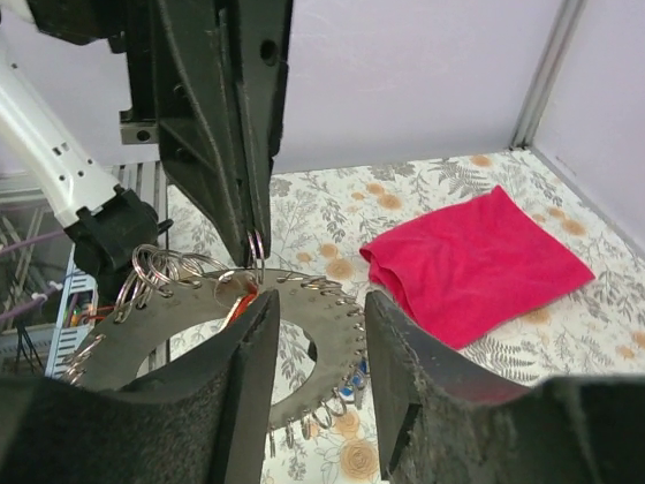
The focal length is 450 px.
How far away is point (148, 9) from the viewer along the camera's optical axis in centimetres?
17.2

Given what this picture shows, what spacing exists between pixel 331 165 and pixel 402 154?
152mm

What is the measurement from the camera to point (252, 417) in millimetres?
85

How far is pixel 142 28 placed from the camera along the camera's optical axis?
0.584ft

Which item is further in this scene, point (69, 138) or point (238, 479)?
point (69, 138)

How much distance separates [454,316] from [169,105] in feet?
1.501

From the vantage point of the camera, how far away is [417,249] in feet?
2.068

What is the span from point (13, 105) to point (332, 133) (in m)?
0.535

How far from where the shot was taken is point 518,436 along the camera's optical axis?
0.126ft

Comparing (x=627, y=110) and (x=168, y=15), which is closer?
(x=168, y=15)

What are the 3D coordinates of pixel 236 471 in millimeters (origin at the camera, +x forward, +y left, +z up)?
(72, 14, -37)

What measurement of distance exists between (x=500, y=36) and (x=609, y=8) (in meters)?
0.168

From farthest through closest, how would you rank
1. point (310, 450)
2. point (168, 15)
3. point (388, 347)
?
point (310, 450), point (168, 15), point (388, 347)

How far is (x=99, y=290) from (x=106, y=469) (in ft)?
1.866

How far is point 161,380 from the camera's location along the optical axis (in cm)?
7.6

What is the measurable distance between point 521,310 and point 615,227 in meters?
0.301

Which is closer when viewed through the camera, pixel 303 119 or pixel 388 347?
pixel 388 347

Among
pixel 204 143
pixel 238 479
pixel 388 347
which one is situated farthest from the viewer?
pixel 204 143

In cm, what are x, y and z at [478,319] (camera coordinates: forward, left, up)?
(55.9, -19.5, -9.7)

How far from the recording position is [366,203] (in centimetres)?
74.8

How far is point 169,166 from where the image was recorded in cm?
20.8

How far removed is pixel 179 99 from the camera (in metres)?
0.192

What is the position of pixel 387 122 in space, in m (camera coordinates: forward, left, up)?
(0.866, -0.125, 0.229)
